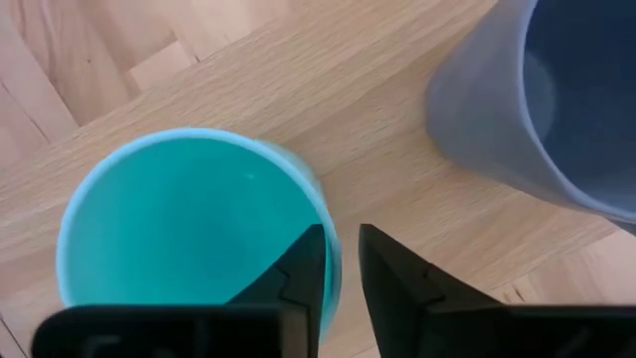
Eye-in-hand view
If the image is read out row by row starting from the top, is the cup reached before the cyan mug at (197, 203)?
Yes.
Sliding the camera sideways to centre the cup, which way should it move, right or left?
Right.
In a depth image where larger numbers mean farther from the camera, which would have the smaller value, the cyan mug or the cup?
The cup.
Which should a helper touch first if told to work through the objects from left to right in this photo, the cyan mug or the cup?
The cyan mug.
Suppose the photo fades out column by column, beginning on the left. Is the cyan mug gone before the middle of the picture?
Yes.
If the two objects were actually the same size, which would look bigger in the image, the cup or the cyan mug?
The cup.
